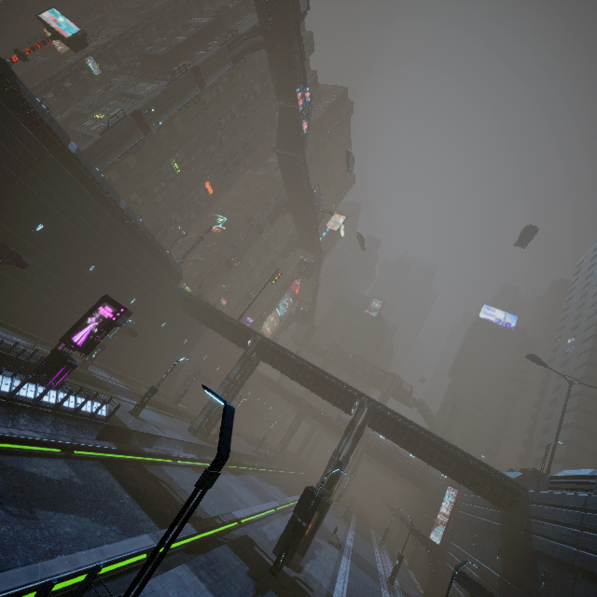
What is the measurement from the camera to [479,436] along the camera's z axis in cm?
7638

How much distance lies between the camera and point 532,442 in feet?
192

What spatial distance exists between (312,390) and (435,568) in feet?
73.7

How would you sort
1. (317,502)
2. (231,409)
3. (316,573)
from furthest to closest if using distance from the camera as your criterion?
(316,573) > (317,502) > (231,409)

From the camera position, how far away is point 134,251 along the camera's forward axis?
31.0m

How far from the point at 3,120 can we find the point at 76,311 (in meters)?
15.7

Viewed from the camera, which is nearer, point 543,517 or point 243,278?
point 543,517

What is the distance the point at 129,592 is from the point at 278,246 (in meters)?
73.2

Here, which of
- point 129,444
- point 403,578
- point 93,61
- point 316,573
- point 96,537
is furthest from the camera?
point 93,61

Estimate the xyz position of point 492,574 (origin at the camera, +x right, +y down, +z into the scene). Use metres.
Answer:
(14.01, 19.85, 21.50)

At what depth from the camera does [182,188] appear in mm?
45562

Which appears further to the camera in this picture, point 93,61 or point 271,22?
point 93,61

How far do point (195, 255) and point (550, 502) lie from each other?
55.6 m

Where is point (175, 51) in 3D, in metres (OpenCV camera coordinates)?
(-16.46, -33.11, 40.06)

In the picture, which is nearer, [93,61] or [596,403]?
[93,61]

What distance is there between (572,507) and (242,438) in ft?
149

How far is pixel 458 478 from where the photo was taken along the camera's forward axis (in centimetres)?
2467

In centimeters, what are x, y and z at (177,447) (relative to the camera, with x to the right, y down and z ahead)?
(-1022, 1259, 2525)

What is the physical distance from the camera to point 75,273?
27500mm

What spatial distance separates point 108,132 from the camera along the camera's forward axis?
94.5 feet

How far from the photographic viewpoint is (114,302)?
1761cm

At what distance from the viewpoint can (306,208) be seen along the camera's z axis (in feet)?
179

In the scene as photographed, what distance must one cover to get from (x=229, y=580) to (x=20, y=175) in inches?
1110
